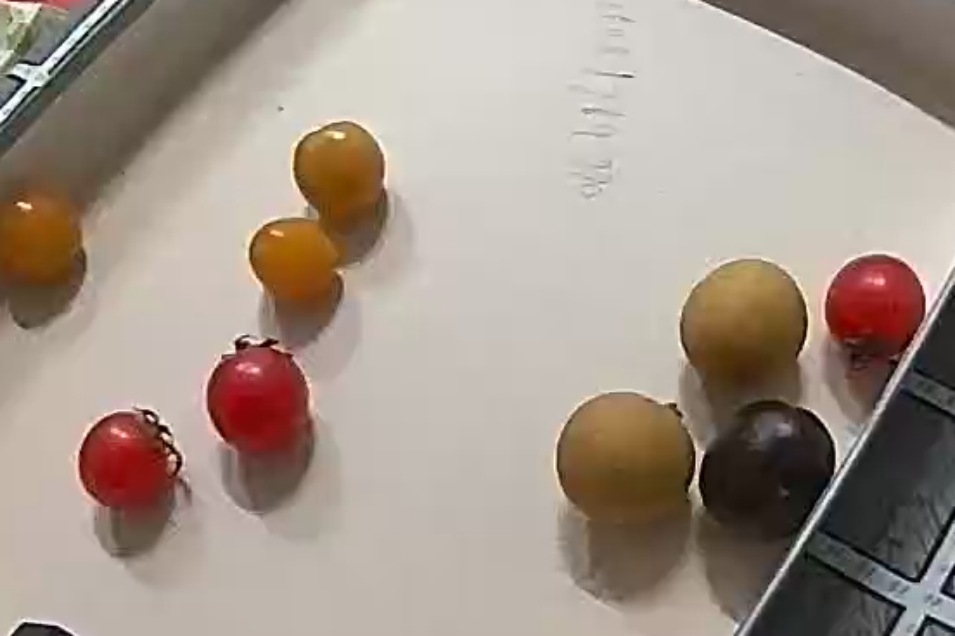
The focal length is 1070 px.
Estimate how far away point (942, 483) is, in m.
0.213
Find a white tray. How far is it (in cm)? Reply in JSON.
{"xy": [620, 68], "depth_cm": 26.5}
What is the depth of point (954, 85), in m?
0.247
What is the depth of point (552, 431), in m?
0.224
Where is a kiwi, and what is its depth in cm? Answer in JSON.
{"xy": [620, 450], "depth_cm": 19.7}
